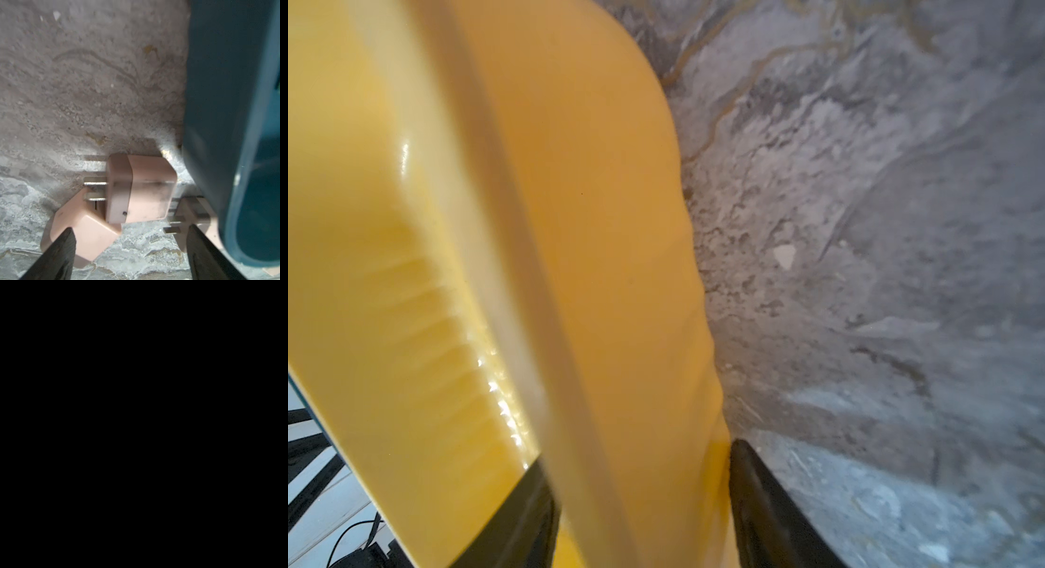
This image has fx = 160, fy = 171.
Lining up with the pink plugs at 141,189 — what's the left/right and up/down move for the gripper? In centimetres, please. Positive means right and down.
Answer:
(0.6, -1.9)
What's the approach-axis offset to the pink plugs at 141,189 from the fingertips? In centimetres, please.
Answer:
1.3
